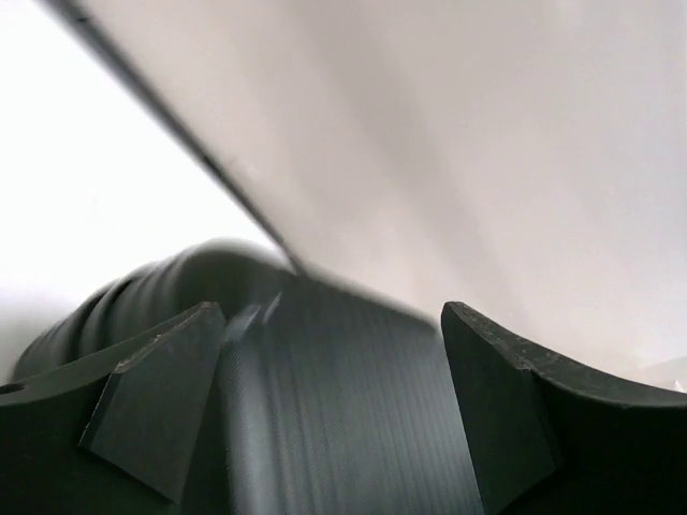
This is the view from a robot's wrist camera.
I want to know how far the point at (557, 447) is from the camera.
6.8 centimeters
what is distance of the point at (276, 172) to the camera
57.9 centimeters
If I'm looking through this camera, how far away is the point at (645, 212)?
56.5 centimeters
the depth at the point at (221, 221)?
55.7 centimeters
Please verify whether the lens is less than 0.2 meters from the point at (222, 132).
No
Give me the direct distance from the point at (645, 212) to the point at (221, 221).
57.8 centimeters
